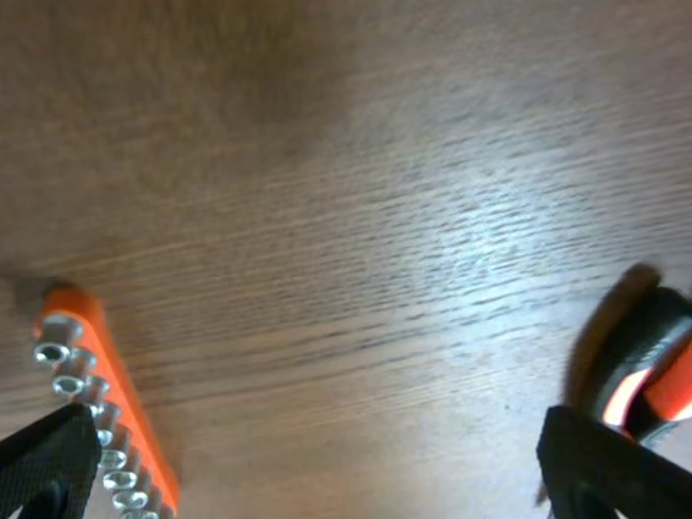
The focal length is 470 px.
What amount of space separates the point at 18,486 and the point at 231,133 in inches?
3.33

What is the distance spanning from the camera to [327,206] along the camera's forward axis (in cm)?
13.3

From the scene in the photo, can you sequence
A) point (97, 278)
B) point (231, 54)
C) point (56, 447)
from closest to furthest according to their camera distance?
point (56, 447) < point (231, 54) < point (97, 278)

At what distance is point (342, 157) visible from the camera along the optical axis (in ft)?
0.410

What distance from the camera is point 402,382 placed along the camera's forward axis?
0.601ft

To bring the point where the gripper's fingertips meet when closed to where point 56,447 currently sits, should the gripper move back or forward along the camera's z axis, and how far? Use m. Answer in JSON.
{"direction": "back", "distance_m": 0.017}

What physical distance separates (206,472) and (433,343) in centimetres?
11.2

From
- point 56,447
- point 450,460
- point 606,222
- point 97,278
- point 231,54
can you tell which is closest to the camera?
point 56,447

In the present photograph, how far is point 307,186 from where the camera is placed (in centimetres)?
12.8

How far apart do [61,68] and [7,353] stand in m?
0.097

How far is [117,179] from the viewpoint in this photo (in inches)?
4.62

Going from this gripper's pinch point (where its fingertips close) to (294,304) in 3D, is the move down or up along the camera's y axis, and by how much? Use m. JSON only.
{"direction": "up", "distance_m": 0.020}

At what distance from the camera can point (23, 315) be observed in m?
0.136

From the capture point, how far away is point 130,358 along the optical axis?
15.3 cm

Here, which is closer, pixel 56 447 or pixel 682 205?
pixel 56 447

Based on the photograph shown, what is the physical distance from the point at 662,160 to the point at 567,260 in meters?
0.039

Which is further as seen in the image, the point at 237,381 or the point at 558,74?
the point at 237,381

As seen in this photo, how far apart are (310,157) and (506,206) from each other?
6.2cm

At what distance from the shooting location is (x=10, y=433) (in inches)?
6.47

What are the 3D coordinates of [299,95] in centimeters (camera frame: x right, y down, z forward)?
(-1.2, -4.0, 11.4)

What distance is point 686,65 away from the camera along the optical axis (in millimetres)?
127

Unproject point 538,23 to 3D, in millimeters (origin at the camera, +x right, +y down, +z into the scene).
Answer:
(46, -56, 114)

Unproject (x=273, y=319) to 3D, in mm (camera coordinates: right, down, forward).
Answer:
(-24, 20, 154)

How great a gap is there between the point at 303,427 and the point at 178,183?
115 millimetres

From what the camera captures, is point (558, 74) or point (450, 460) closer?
point (558, 74)

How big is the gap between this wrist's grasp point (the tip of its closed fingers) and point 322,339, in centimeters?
6.8

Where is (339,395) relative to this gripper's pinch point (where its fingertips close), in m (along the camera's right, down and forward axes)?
(0.004, 0.018, 0.087)
